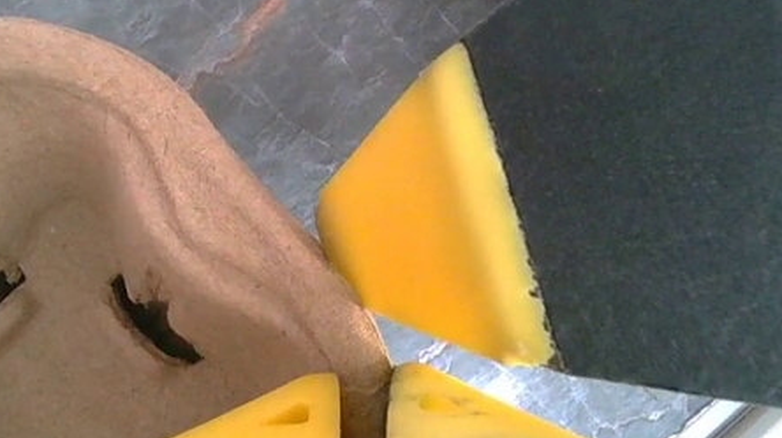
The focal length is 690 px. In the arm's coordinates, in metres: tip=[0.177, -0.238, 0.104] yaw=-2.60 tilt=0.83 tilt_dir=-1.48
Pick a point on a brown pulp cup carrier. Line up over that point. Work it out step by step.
Brown pulp cup carrier: pixel (60, 278)
Spot straight below the gripper: (224, 377)
Error right in the image: about -0.040 m
Error up in the image: about 0.021 m
Image right, in the arm's axes = (cos(yaw), sin(yaw)) = (cos(-2.60), sin(-2.60)) = (-0.857, -0.516)
Image up, in the arm's axes = (-sin(yaw), cos(yaw)) = (0.516, -0.857)
Move = error right * image right + error up * image up = -0.040 * (-0.857, -0.516) + 0.021 * (0.516, -0.857) = (0.045, 0.003) m
New position = tip + move = (0.177, -0.238) + (0.045, 0.003) = (0.222, -0.235) m
Distance to move = sqrt(0.045^2 + 0.003^2) = 0.045 m
Already lined up (within 0.02 m)? 0.045 >= 0.02, so no
